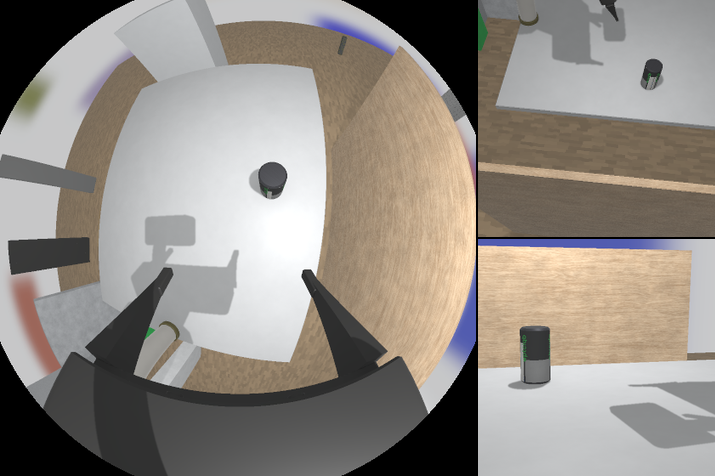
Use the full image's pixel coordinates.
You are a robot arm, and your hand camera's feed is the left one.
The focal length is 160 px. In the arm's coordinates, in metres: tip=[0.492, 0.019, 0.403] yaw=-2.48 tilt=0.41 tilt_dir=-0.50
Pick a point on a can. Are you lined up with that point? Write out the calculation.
Can: at (272, 179)
Going straight down, the gripper lands at: (258, 243)
Gap right in the image ≈ 0.034 m
Gap up in the image ≈ 0.147 m
Image right, in the arm's axes = (cos(yaw), sin(yaw)) = (cos(-2.48), sin(-2.48)) = (-0.789, -0.614)
Image up, in the arm's axes = (-sin(yaw), cos(yaw)) = (0.614, -0.789)
Move = gap right × image right + gap up × image up = 0.034 × (-0.789, -0.614) + 0.147 × (0.614, -0.789) = (0.063, -0.137) m
Target = tip + move = (0.492, 0.019) + (0.063, -0.137) = (0.555, -0.118) m
Length of the move = √(0.063² + (-0.137)²) = 0.151 m
Lined up (within 0.02 m)? 0.151 ≥ 0.02, so no
